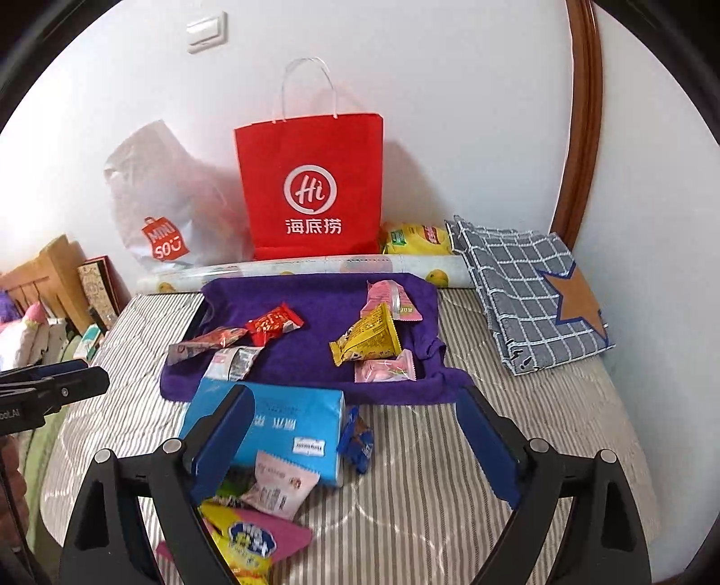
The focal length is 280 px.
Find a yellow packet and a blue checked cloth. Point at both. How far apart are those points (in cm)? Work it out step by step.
Yellow packet: at (367, 342), depth: about 31.7 cm
Blue checked cloth: at (527, 292), depth: about 40.1 cm
Difference across the image: about 28.4 cm
Depth difference = 40.1 - 31.7 = 8.4 cm
Distance = sqrt(difference across the image^2 + depth difference^2) = sqrt(28.4^2 + 8.4^2) = 29.6 cm
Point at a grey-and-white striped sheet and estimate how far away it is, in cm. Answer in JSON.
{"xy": [450, 472], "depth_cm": 23.9}
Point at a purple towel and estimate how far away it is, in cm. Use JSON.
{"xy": [311, 356], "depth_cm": 35.0}
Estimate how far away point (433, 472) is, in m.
0.24
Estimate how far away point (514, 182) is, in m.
0.49
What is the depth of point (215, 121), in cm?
40.4
